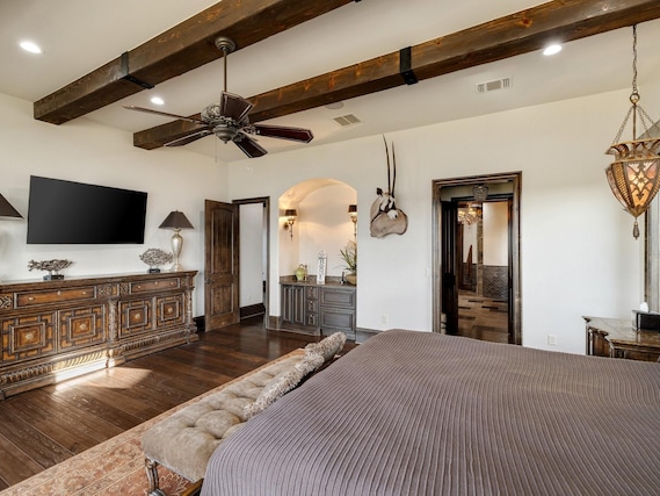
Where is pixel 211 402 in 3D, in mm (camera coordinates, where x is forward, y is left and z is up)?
(2006, 732, -953)

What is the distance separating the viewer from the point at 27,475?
202 cm

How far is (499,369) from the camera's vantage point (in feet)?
5.98

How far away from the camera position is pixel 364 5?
2228 millimetres

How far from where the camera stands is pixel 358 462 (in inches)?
40.2

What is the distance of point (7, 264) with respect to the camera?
138 inches

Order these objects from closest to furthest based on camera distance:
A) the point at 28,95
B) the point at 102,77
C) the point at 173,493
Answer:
the point at 173,493 < the point at 102,77 < the point at 28,95

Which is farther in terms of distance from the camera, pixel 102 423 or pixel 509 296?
pixel 509 296

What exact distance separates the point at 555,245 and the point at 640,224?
73 cm

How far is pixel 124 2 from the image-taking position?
2.18 m

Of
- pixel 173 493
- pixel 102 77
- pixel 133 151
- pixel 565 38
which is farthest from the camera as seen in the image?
pixel 133 151

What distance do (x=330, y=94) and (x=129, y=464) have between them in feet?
11.0

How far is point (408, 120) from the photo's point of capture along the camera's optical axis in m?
4.25

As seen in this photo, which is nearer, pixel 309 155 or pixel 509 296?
pixel 509 296

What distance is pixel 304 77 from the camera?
10.7ft

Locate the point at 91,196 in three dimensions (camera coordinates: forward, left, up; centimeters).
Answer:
(409, 304, 65)

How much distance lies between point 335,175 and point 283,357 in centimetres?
281

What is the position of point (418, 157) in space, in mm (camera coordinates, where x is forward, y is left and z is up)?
(4546, -1209, 1245)

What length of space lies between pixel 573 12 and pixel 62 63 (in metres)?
4.09

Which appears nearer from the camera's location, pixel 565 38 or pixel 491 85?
pixel 565 38

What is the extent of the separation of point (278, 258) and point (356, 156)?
219 centimetres

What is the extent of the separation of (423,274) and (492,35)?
110 inches

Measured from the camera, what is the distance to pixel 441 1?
2.21 meters
